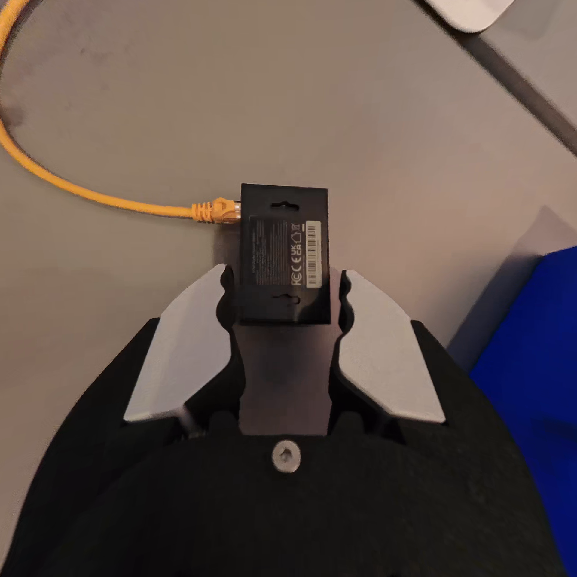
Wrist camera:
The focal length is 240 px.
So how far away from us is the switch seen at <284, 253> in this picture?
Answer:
The camera is 5.0 in from the switch seen at <284, 253>.
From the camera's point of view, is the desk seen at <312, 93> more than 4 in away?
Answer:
yes
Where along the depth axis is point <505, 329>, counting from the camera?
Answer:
Maybe 6.7 in.
